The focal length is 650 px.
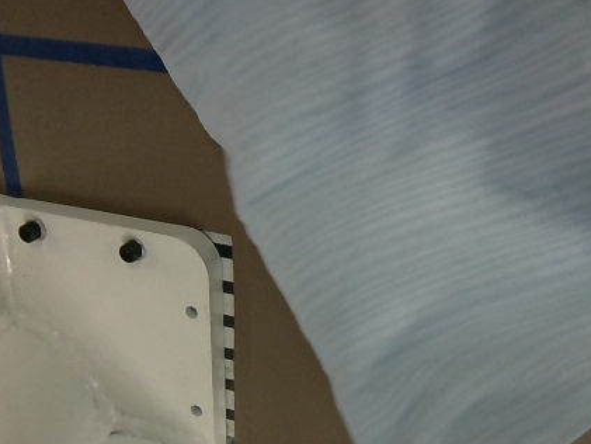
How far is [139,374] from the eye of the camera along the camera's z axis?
36.2 cm

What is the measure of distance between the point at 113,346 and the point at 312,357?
116mm

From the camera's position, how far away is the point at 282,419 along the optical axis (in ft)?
1.111

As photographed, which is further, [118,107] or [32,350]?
[32,350]

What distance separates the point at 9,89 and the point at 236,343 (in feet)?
0.551

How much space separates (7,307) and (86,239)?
0.253ft

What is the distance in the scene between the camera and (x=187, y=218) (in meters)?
0.317

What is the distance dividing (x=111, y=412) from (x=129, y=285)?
0.085m

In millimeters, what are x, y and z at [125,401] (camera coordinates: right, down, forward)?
(-96, 102, 372)

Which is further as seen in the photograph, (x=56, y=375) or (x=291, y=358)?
(x=56, y=375)

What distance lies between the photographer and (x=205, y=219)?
0.314 m

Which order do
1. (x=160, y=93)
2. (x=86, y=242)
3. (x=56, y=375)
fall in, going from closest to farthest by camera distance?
(x=160, y=93) → (x=86, y=242) → (x=56, y=375)

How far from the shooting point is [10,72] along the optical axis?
327 millimetres

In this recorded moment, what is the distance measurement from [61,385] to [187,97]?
191 millimetres

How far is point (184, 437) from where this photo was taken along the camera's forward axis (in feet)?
1.194

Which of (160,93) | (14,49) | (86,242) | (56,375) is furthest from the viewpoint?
(56,375)

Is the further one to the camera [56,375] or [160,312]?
[56,375]

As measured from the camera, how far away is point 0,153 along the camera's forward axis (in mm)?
346

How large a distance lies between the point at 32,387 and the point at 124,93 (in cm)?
17.4

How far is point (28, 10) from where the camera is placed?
311 millimetres

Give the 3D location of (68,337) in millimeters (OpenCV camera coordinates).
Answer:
(-128, 65, 373)

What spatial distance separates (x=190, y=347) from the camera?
1.125ft

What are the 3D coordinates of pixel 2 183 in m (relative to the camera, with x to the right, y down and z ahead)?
(-0.154, -0.020, 0.352)
